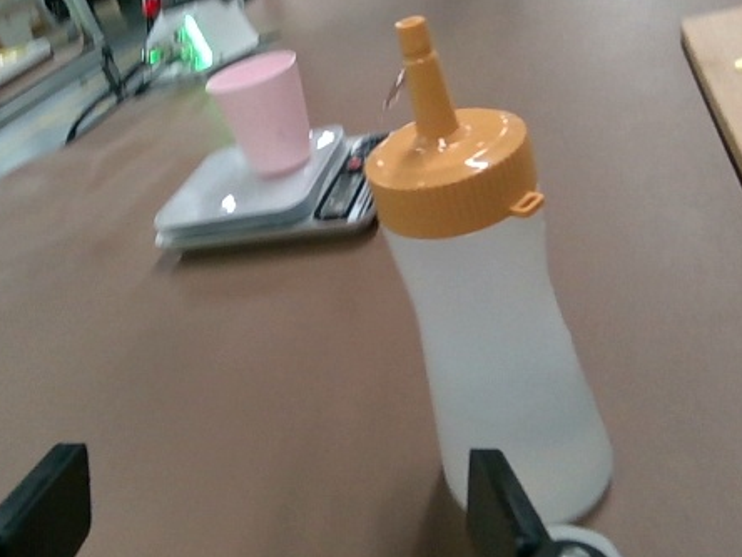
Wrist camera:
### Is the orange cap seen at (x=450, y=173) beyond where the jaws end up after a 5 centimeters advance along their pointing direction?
no

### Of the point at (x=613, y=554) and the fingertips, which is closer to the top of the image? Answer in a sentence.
The fingertips are nearer the top of the image than the point at (x=613, y=554).

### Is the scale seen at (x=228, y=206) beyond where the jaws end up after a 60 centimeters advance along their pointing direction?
no

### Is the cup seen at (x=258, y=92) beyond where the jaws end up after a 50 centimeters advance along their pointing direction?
no

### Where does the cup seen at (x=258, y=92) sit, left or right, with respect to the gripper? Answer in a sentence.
Aligning the TCP with the cup seen at (x=258, y=92) requires a shift to the left.

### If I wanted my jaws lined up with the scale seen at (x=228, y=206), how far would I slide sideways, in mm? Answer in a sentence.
For the fingers to line up with the scale seen at (x=228, y=206), the hand should shift 65 millimeters left.

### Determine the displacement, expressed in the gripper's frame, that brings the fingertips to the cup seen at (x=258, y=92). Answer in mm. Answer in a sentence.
The TCP reaches the cup seen at (x=258, y=92) after a tool-frame translation of 38 millimeters left, 122 millimeters up and 348 millimeters forward.

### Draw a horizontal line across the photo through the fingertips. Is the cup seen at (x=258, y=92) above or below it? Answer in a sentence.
In the photo, the cup seen at (x=258, y=92) is above the fingertips.

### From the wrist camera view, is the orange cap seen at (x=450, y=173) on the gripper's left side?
no

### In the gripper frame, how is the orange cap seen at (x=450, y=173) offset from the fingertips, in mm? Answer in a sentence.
The TCP reaches the orange cap seen at (x=450, y=173) after a tool-frame translation of 47 millimeters right, 72 millimeters up and 31 millimeters forward.

